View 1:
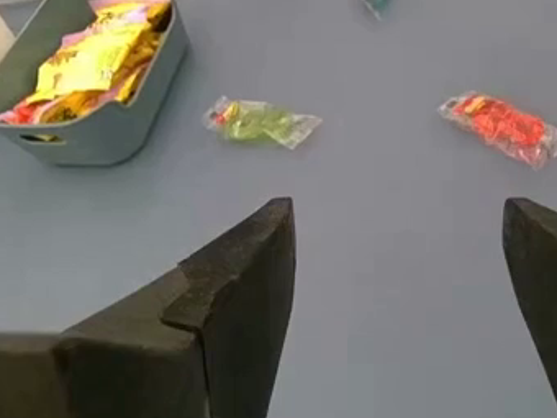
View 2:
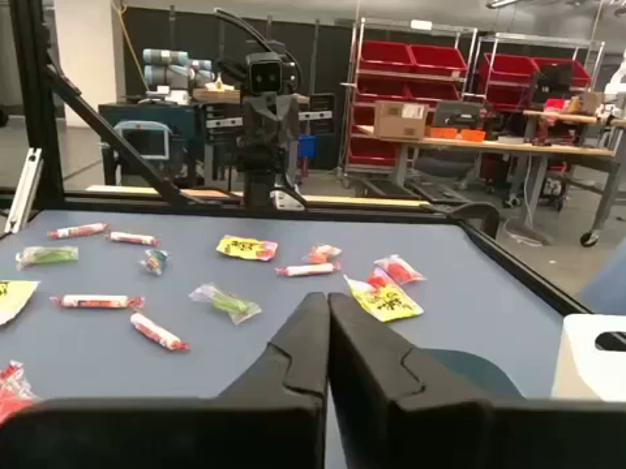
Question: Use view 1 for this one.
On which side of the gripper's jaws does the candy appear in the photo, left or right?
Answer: Right.

